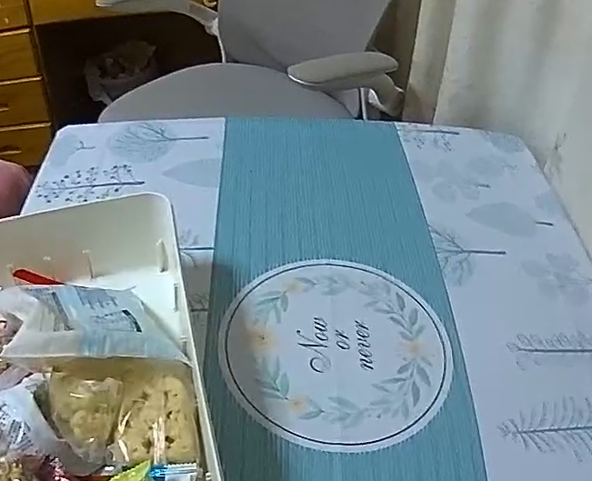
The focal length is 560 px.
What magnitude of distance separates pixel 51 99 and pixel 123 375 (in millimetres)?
1352

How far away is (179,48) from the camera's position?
1.87m

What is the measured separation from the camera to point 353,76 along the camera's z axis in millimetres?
841

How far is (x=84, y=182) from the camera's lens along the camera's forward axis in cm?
63.8

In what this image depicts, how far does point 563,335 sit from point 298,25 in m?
0.82

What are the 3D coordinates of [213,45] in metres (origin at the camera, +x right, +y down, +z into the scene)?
(-0.263, -0.684, 1.858)

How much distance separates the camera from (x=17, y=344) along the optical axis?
0.33 m

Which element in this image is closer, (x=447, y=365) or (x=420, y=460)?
(x=420, y=460)

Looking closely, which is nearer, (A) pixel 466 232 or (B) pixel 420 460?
(B) pixel 420 460

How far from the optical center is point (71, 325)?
15.06 inches

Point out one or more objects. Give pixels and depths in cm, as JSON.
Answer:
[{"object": "small table", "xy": [555, 289], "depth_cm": 56.4}, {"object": "wooden desk", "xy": [27, 16], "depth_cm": 127.5}, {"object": "grey office chair", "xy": [300, 25], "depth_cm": 109.0}, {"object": "cracker bag", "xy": [132, 407], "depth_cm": 36.9}, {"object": "pale blue packet", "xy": [86, 312], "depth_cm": 41.1}]

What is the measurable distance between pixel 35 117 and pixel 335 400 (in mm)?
1396

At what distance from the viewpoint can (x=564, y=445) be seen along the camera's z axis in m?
0.43

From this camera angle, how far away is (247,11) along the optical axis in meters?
1.17

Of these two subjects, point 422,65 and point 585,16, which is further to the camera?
point 422,65

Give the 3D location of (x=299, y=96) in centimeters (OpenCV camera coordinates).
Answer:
(1.4, -30.9, 118.3)

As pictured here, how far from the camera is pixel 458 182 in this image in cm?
68.3

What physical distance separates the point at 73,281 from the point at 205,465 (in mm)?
254
